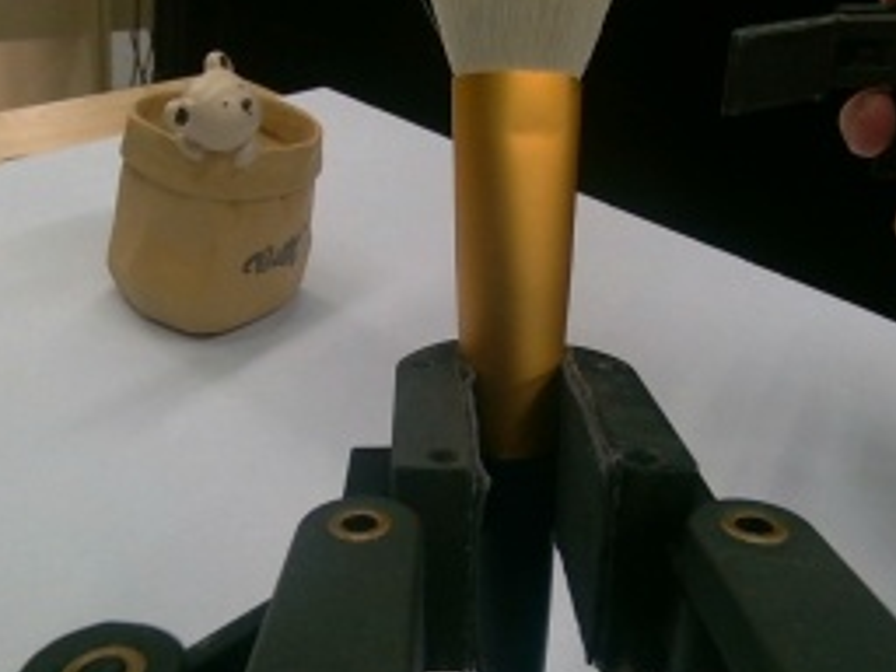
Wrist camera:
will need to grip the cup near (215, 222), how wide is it 7.3 cm
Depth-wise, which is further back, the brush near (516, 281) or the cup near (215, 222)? The cup
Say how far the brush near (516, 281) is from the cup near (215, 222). 22.6 cm
